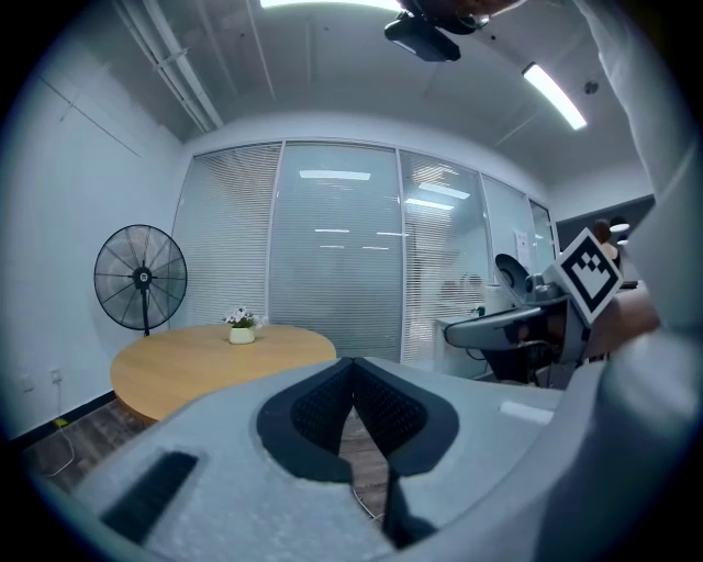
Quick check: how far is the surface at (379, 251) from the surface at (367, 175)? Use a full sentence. The Euclidean distance from the surface at (379, 251) to the surface at (367, 175) measures 0.73m.
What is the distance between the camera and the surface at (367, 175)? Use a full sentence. The distance between the lens and the surface at (367, 175) is 1.36m.
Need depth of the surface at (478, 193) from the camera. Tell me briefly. Measured from the camera, the surface at (478, 193) is 1.52m away.
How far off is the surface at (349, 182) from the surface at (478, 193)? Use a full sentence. The distance separating the surface at (478, 193) and the surface at (349, 182) is roughly 1.50m.
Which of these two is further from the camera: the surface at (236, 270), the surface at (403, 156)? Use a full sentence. In this photo, of the surface at (236, 270) and the surface at (403, 156), the more distant one is the surface at (403, 156).
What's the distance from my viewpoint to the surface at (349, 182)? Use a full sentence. In this image, the depth of the surface at (349, 182) is roughly 1.34m.
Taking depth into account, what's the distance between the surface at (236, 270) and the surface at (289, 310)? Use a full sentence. The vector from the surface at (236, 270) to the surface at (289, 310) has a length of 0.55m.
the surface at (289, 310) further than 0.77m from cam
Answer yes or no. Yes.
